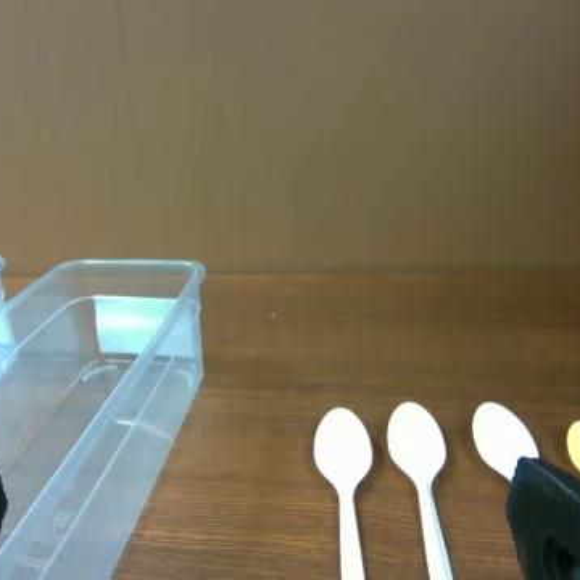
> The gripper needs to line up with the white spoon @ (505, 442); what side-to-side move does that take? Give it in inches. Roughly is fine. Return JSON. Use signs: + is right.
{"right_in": 6}
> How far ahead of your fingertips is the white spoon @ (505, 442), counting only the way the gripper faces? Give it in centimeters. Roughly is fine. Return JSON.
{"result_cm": 20}
